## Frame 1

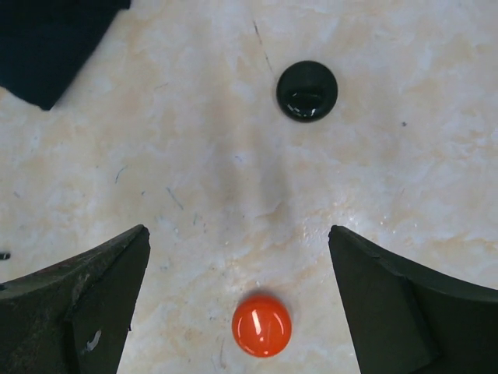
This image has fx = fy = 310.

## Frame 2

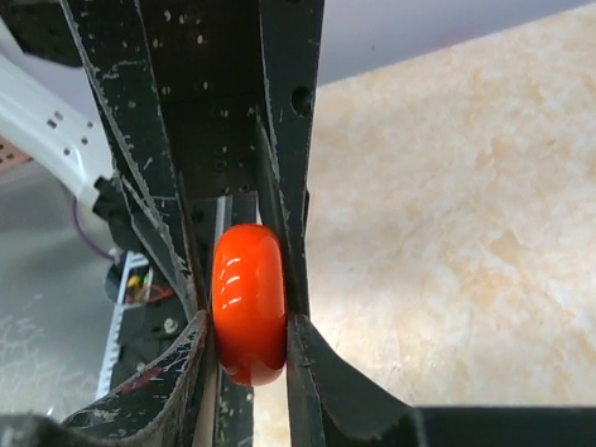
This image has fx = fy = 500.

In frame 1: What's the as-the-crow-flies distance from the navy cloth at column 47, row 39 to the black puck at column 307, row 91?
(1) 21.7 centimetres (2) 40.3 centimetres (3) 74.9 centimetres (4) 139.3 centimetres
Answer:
(1)
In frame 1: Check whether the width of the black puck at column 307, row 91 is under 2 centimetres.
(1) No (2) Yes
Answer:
(1)
